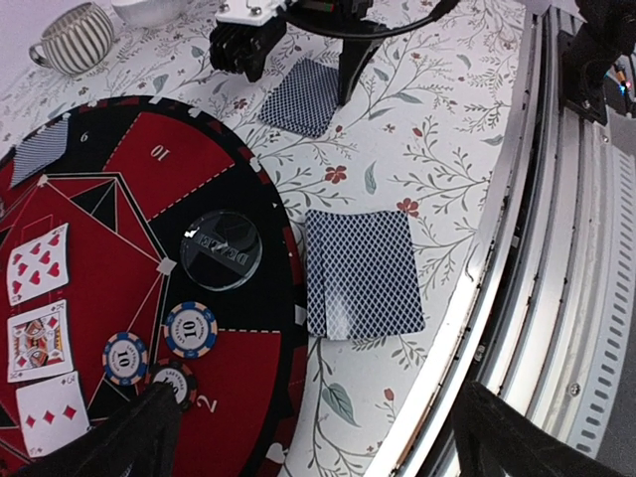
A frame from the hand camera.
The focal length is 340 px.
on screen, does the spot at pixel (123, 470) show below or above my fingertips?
In the picture, the spot at pixel (123, 470) is below the fingertips.
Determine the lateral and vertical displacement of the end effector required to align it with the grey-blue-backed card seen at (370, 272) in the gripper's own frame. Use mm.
Shift 35 mm to the right and 29 mm down.
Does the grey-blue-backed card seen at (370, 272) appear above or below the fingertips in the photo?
In the photo, the grey-blue-backed card seen at (370, 272) is above the fingertips.
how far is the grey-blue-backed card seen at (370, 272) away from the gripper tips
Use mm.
It's 131 mm.
